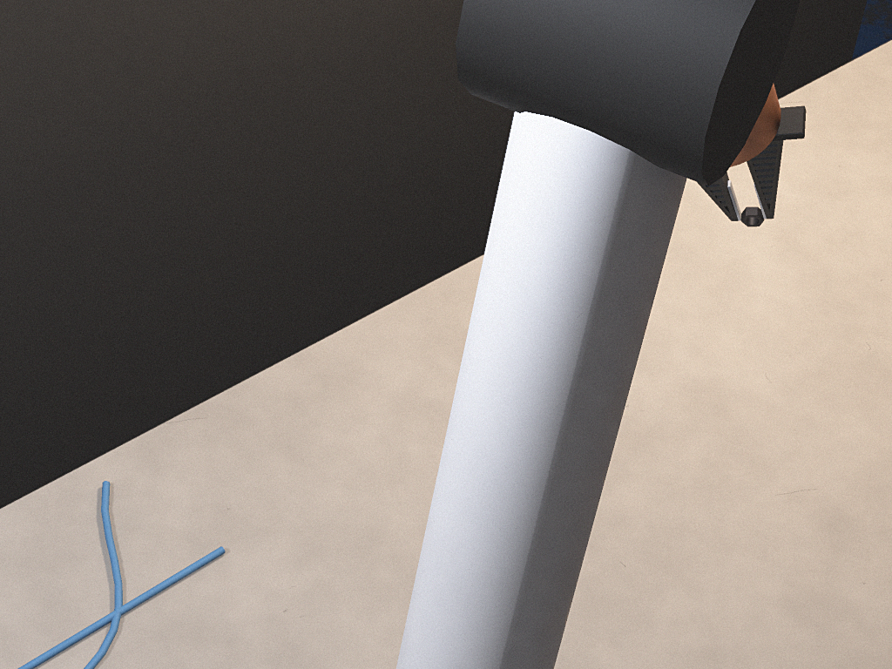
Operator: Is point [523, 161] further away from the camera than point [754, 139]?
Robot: no
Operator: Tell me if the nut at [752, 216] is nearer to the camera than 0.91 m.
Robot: no
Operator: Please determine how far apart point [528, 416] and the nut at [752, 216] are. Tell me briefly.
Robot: It's about 0.41 m.
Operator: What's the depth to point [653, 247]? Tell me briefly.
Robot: Point [653, 247] sits about 0.91 m away.
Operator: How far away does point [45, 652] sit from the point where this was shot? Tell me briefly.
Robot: It's 1.34 m away.
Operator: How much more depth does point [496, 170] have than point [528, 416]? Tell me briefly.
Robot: by 1.11 m
